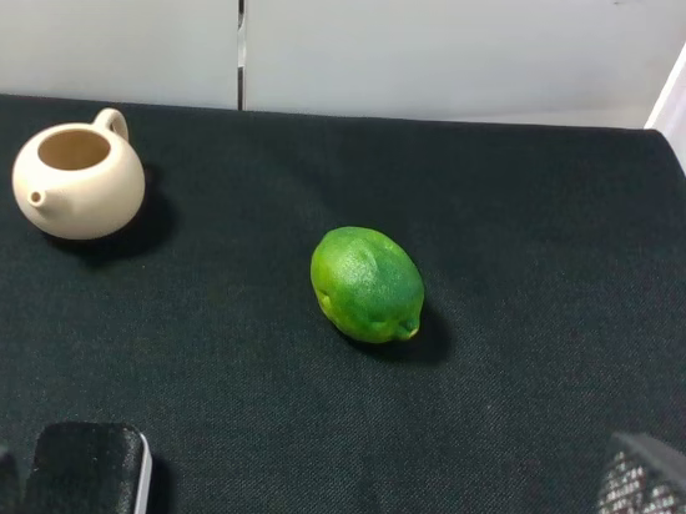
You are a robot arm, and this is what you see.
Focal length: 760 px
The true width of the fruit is 69 millimetres.
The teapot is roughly 85 millimetres across.
